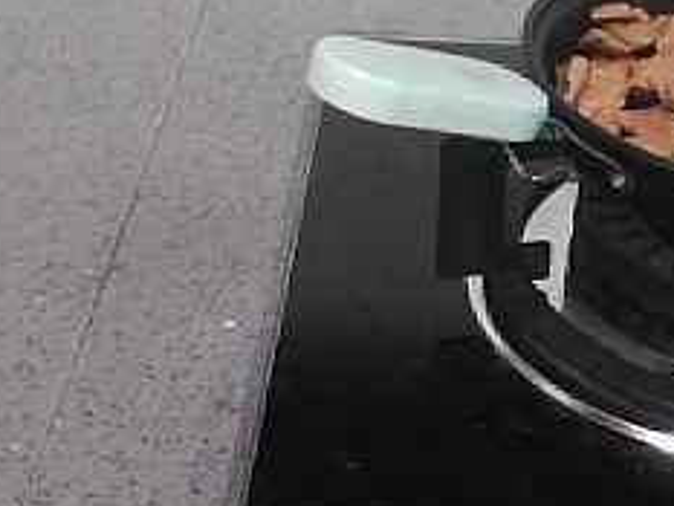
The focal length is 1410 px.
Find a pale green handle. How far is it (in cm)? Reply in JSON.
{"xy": [389, 85], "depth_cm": 32.3}
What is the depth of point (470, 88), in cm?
33.9
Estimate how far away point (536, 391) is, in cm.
42.2
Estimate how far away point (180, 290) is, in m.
0.464
